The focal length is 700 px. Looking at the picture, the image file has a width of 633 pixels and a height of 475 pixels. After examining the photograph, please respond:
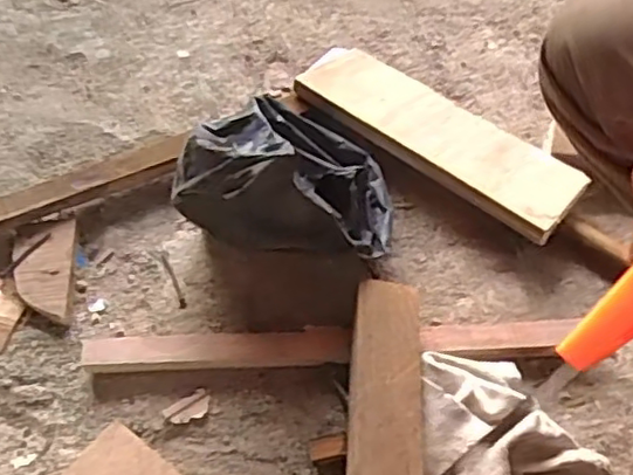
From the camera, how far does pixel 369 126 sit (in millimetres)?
716

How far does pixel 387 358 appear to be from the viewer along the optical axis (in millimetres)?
552

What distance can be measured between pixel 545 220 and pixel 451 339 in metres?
0.14

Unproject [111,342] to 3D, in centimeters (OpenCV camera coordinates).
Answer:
(-17.3, 8.9, 58.8)

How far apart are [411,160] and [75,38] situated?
44.9 centimetres

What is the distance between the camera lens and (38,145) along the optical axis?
74.2 centimetres

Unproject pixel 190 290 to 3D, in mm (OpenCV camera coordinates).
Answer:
(-116, 49, 640)

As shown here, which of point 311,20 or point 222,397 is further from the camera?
point 311,20

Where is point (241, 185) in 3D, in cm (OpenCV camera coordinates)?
(-5.6, -3.9, 52.2)

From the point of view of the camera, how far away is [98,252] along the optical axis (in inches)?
26.32

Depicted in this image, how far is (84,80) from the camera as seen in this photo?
0.80 m

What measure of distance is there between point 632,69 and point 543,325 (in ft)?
0.81

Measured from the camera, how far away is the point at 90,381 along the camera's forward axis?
0.59 meters

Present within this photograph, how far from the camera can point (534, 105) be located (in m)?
0.80

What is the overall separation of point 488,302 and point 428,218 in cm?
10.5

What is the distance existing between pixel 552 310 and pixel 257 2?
52.6 centimetres

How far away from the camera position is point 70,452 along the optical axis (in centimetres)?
55.3

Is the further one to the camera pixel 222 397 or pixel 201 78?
pixel 201 78

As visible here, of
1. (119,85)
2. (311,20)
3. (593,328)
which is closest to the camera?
(593,328)

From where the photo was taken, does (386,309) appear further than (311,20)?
No

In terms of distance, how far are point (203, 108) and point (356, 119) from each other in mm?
179

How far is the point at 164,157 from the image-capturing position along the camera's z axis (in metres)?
0.71

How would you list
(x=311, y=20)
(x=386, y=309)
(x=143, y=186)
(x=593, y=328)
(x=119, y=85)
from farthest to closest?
(x=311, y=20), (x=119, y=85), (x=143, y=186), (x=386, y=309), (x=593, y=328)
